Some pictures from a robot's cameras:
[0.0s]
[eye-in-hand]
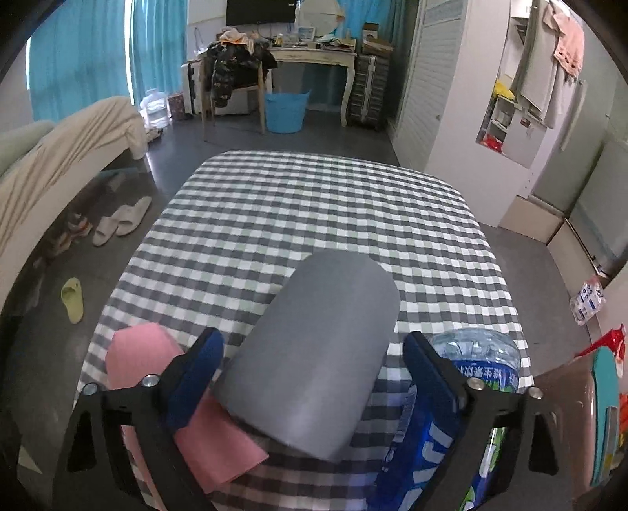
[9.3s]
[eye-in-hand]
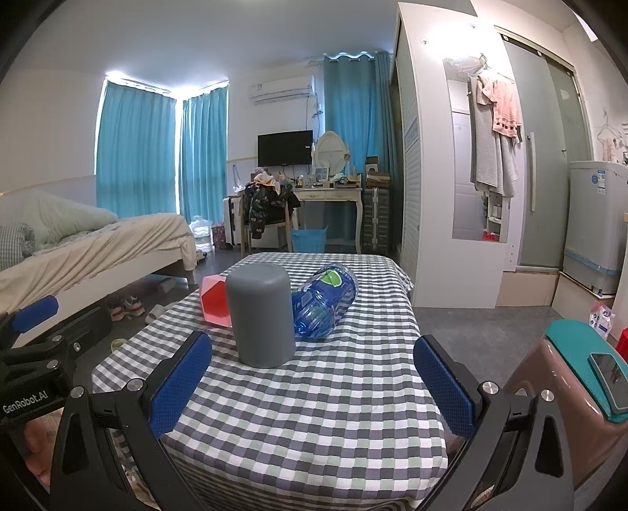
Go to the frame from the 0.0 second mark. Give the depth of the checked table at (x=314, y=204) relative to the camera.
25.7cm
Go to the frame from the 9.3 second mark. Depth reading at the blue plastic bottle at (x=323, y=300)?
27.6cm
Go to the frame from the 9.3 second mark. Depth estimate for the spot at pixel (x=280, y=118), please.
269.1cm
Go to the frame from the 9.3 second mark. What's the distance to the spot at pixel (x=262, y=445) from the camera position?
14.7cm
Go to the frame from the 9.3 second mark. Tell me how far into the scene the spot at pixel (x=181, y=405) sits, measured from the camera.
6.8cm
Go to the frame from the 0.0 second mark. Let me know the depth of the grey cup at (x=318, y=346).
9.3cm
